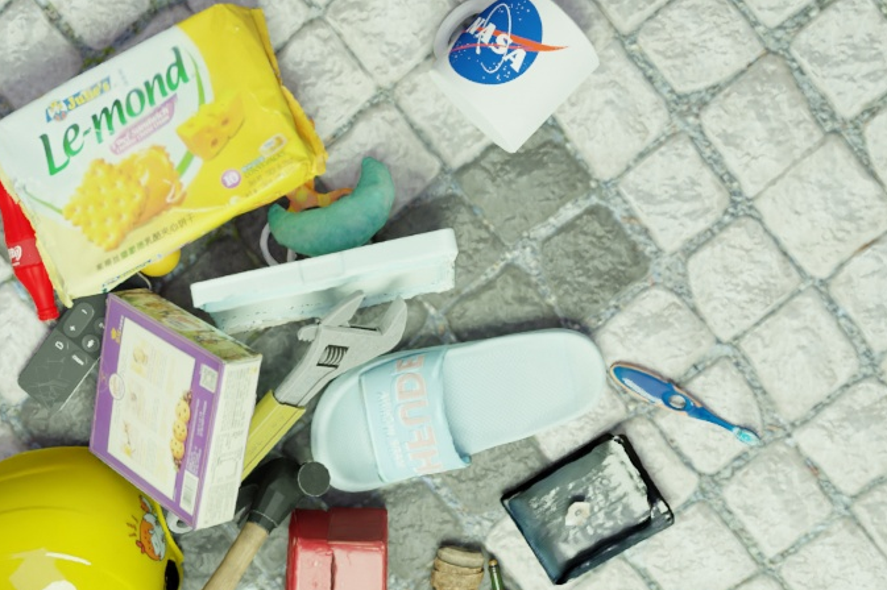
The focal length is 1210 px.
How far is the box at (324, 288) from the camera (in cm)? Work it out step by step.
Edges: (194, 306), (458, 251)
True size: about 20.8 cm
Size in pixels = sqrt((458 - 194)^2 + (306 - 251)^2) = 270 px
Distance from the camera = focal length * true size / size in pixels = 1210 * 20.8 / 270 = 93.2 cm
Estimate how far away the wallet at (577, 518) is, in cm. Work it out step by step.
Edges: (528, 546), (648, 474)
True size: about 11.5 cm
Size in pixels = sqrt((648 - 528)^2 + (546 - 474)^2) = 140 px
Distance from the camera = focal length * true size / size in pixels = 1210 * 11.5 / 140 = 99.4 cm
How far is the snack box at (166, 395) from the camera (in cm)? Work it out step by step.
Edges: (112, 293), (228, 520)
True size: about 20.0 cm
Size in pixels = sqrt((228 - 112)^2 + (520 - 293)^2) = 255 px
Distance from the camera = focal length * true size / size in pixels = 1210 * 20.0 / 255 = 94.9 cm
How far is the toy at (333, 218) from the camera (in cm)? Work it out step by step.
Edges: (276, 242), (393, 183)
True size: about 10.3 cm
Size in pixels = sqrt((393 - 276)^2 + (242 - 183)^2) = 131 px
Distance from the camera = focal length * true size / size in pixels = 1210 * 10.3 / 131 = 95.1 cm
